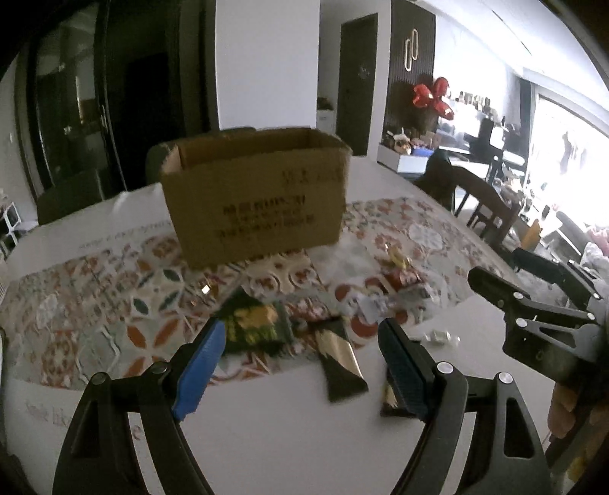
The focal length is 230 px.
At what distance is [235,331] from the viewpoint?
222 mm

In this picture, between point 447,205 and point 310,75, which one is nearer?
point 447,205

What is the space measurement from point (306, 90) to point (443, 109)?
175.6 cm

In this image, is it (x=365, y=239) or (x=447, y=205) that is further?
(x=447, y=205)

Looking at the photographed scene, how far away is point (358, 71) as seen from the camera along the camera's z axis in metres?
2.268

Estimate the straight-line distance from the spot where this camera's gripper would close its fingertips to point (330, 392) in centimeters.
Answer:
11.4

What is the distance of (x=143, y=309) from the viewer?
0.253 m

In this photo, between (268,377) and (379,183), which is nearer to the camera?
(268,377)

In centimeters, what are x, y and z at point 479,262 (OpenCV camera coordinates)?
(31.9, 0.7, 33.3)

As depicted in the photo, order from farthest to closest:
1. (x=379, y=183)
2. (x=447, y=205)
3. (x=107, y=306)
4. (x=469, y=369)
1. (x=447, y=205)
2. (x=379, y=183)
3. (x=107, y=306)
4. (x=469, y=369)

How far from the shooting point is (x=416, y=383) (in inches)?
2.66

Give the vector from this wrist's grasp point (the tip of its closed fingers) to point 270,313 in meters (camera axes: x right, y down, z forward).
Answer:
(-0.032, 0.022, 0.106)

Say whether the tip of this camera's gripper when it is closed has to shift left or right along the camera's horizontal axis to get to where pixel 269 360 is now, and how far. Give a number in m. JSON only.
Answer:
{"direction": "left", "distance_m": 0.032}

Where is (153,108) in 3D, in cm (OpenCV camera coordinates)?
(-93.8, -94.8, 102.7)

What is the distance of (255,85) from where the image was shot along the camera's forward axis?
102.8cm

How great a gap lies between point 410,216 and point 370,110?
8.571 feet

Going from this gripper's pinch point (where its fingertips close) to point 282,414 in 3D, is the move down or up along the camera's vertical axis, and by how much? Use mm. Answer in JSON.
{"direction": "down", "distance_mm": 106}

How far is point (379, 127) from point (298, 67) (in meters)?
1.575

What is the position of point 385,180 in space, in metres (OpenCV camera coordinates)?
(0.223, -0.209, 0.570)

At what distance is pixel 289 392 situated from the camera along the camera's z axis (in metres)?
0.194

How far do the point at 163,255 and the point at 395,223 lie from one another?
41.3 cm

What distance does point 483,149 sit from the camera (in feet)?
8.056

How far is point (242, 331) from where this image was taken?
223mm

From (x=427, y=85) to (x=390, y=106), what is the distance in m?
0.632

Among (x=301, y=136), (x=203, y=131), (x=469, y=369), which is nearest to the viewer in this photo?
(x=469, y=369)

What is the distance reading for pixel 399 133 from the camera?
2164 mm

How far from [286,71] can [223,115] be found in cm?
44.4
